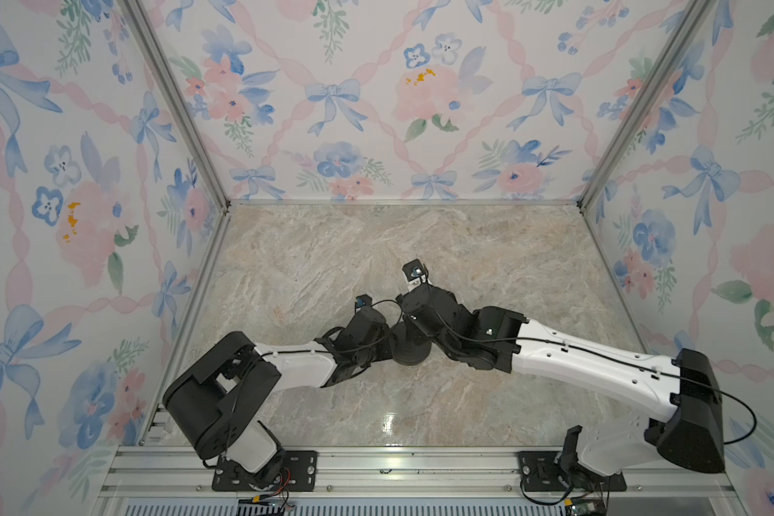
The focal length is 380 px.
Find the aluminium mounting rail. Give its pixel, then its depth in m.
(449, 487), 0.750 m
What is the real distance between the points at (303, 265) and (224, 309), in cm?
23.6
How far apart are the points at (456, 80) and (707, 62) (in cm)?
52.6
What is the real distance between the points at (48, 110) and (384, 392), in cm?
81.1
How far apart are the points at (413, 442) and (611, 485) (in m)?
0.387
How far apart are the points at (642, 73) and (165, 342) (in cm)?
136.6
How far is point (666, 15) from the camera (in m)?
0.835
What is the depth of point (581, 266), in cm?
107.6
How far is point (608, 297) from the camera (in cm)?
101.8
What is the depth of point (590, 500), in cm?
75.0
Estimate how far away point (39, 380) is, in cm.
59.6
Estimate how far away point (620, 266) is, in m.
1.099
